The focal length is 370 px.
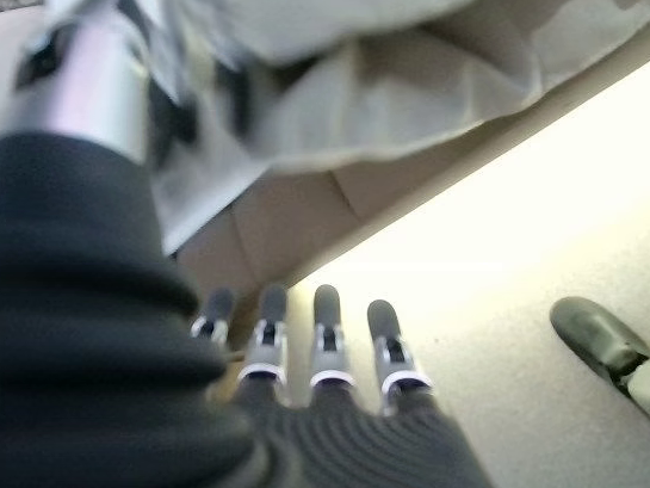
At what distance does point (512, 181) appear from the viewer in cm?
61.8

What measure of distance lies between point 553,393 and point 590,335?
0.314 ft

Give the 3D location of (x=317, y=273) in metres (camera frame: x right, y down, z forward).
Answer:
(-0.016, 0.058, 0.724)

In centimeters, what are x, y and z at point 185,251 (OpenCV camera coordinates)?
(-26.8, 1.5, 69.0)

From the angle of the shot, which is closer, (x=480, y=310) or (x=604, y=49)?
(x=604, y=49)

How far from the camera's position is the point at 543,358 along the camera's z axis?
586mm

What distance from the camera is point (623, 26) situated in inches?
15.69

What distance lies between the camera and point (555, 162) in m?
0.596

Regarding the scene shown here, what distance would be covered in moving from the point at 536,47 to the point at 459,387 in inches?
18.60

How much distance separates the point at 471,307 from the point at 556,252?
0.459 ft

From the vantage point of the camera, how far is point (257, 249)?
2.015 feet

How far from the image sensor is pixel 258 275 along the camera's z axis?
0.612 metres

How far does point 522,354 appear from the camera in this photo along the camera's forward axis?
1.953ft

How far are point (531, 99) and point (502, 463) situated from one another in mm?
492

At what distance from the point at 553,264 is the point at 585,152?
0.165 metres

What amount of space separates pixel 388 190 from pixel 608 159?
311mm

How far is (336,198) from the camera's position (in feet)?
1.818

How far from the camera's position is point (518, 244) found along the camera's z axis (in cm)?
61.0

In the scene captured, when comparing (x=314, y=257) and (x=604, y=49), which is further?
(x=314, y=257)

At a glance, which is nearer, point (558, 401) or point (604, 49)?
point (604, 49)

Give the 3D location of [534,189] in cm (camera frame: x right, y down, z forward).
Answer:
(31.1, -8.4, 60.6)
